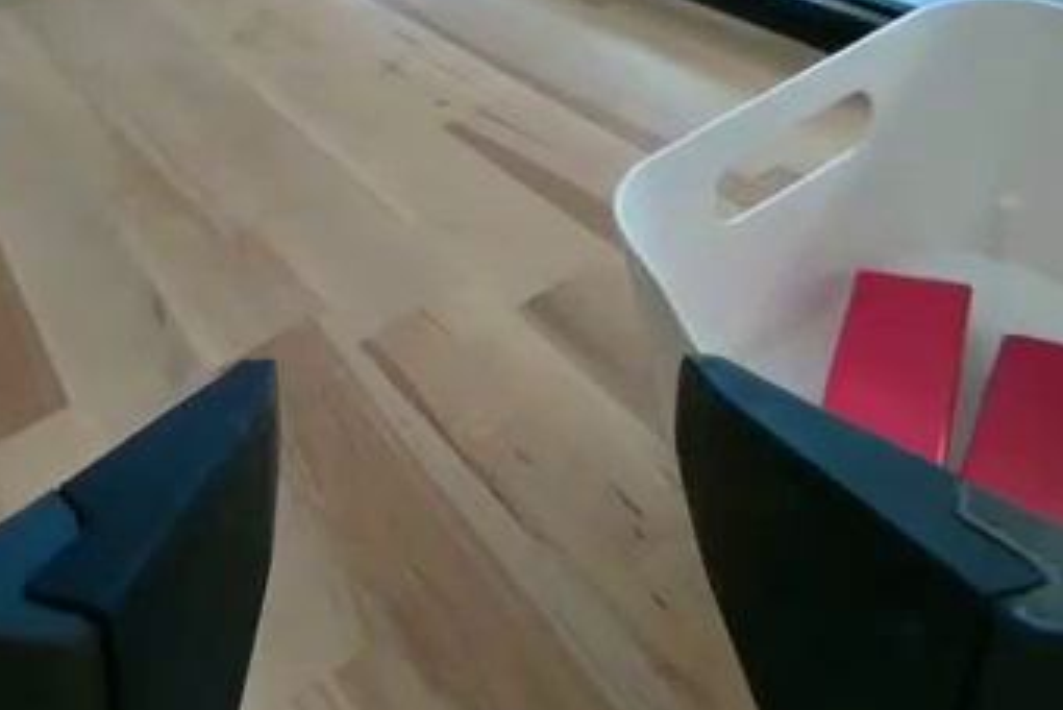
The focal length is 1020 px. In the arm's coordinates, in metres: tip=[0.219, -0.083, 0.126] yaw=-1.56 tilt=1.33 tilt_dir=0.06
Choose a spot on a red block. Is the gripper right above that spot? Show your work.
Red block: at (898, 348)
Spot straight below the gripper: below the picture
Gap right in the picture ≈ 0.096 m
Gap up in the picture ≈ 0.117 m
Picture right, in the arm's axes = (cos(yaw), sin(yaw)) = (cos(-1.56), sin(-1.56)) = (0.011, -1.000)
Picture up, in the arm's axes = (-sin(yaw), cos(yaw)) = (1.000, 0.011)
Move = gap right · picture right + gap up · picture up = 0.096 · (0.011, -1.000) + 0.117 · (1.000, 0.011) = (0.118, -0.095) m
New position = tip + move = (0.219, -0.083) + (0.118, -0.095) = (0.337, -0.178) m
Distance to move = √(0.118² + (-0.095)²) = 0.151 m
Lined up (within 0.02 m)? 0.151 ≥ 0.02, so no
